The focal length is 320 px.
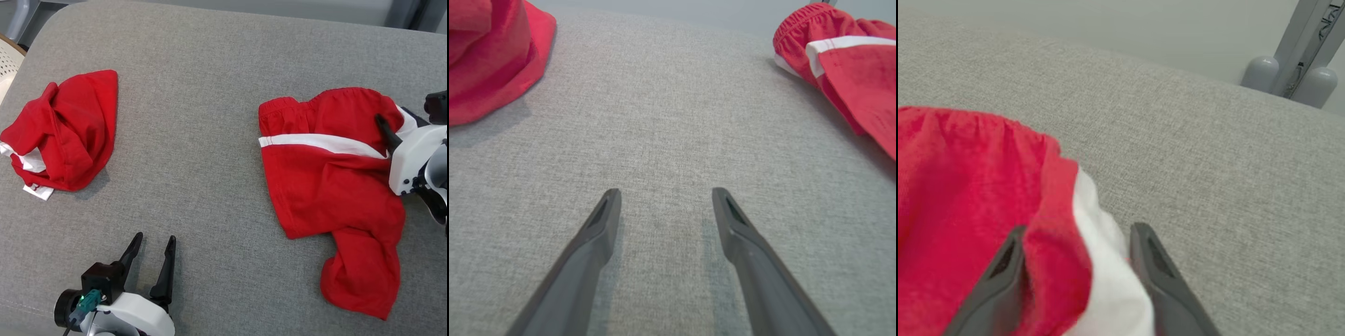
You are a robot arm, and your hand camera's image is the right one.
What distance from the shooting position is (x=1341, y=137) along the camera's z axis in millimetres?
205

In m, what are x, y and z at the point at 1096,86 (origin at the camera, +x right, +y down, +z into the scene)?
(-0.018, -0.053, 0.223)

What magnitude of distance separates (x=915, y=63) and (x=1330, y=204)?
0.910 ft

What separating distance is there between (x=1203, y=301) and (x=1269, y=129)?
11.9 cm

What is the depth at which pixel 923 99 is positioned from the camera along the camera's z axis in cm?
20.5

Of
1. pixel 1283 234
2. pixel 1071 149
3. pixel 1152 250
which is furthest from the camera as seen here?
pixel 1071 149

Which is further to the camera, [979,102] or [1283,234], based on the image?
[979,102]

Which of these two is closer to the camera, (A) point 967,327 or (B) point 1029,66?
(A) point 967,327

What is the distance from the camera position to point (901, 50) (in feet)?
0.79

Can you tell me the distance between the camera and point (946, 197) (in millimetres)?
115

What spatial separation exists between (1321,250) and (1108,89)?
149 millimetres

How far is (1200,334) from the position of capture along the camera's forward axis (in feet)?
0.23

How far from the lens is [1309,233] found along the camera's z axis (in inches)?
6.01

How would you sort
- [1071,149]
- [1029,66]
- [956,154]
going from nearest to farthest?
1. [956,154]
2. [1071,149]
3. [1029,66]

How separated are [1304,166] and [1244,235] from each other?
0.203 ft

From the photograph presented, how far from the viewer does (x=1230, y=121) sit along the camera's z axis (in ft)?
0.68

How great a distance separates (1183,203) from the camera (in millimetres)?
158

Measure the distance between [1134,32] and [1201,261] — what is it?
0.42 m

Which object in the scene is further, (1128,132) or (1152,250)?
(1128,132)

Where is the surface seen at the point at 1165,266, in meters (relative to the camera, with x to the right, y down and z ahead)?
(0.012, 0.028, 0.090)

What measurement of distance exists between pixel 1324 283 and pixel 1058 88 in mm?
180

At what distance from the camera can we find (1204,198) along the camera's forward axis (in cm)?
16.1

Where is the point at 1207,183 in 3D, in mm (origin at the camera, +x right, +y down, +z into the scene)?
(42, 8, 168)
